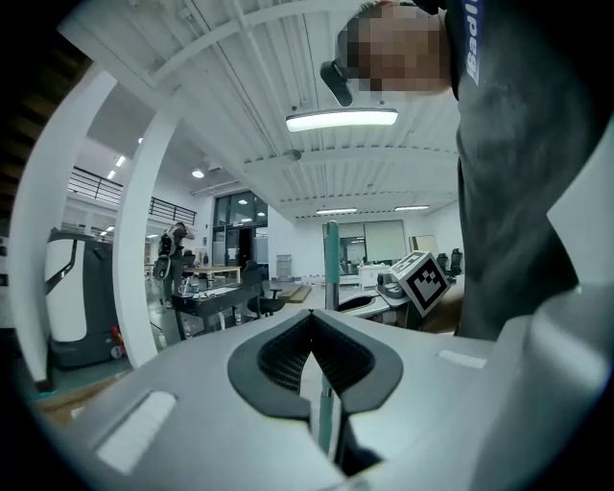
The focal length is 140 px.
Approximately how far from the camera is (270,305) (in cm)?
213.9

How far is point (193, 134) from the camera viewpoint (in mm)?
1180

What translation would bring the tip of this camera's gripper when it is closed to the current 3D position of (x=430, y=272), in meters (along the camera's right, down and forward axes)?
(0.157, -0.008, 0.050)

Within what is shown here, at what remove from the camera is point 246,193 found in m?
6.08

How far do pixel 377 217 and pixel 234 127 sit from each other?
512.9 centimetres

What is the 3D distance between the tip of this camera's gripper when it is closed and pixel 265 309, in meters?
2.30

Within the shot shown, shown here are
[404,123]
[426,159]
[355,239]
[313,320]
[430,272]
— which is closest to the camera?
[313,320]

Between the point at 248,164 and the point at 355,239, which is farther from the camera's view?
the point at 355,239

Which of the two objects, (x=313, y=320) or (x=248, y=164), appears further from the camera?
(x=248, y=164)

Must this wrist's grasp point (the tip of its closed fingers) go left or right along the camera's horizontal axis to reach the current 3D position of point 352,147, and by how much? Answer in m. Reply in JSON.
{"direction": "right", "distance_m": 0.677}

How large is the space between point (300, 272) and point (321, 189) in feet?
10.49

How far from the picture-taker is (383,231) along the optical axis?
16.798 feet

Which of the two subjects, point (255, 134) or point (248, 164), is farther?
point (248, 164)

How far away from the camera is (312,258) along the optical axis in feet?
17.33

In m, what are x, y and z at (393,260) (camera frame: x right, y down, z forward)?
(3.217, 0.797, 4.988)

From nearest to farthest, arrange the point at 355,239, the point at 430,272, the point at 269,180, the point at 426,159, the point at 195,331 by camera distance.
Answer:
the point at 430,272
the point at 195,331
the point at 426,159
the point at 269,180
the point at 355,239

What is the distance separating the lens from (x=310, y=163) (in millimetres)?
2134

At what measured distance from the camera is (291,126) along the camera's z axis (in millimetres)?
1254

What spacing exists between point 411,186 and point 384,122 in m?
2.74

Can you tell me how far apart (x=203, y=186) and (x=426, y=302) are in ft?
28.28

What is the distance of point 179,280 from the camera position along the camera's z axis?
6.629ft

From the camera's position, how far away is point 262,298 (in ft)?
7.68

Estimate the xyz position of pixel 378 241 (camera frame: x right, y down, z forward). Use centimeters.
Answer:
(261.7, 6.7, 512.6)

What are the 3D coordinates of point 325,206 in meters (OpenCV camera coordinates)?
(0.506, -0.993, 4.279)

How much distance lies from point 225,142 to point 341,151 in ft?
5.62

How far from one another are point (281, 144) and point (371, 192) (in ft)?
8.93

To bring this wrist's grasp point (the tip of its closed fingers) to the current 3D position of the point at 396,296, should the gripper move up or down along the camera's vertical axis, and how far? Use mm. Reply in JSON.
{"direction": "down", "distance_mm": 29}
